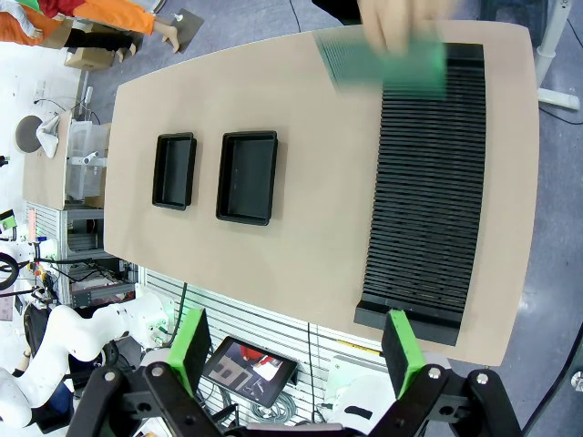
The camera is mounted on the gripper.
checking depth order, the point at 109,22 or the point at 11,177 nearer the camera? Tell me briefly. -> The point at 109,22 is nearer.
checking depth order, the point at 64,54 or the point at 521,373 nearer the camera? Tell me briefly. -> The point at 521,373 is nearer.
checking depth order, the point at 521,347 or the point at 94,247 nearer the camera? Tell me briefly. -> The point at 521,347 is nearer.
distance camera the point at 148,32
Tell me briefly. -> Estimated at 1.77 metres.
Tell me how far it is between the point at 109,22 and the point at 521,347. Tell me briefly. -> Straight line: 2.91 metres.
Tell me the distance between the point at 94,247 and the point at 148,32. Tell me briefly. -> I get 1.73 metres.
From the point at 521,373, how far is the point at 11,177? Tell me briefly. -> 4.16 metres
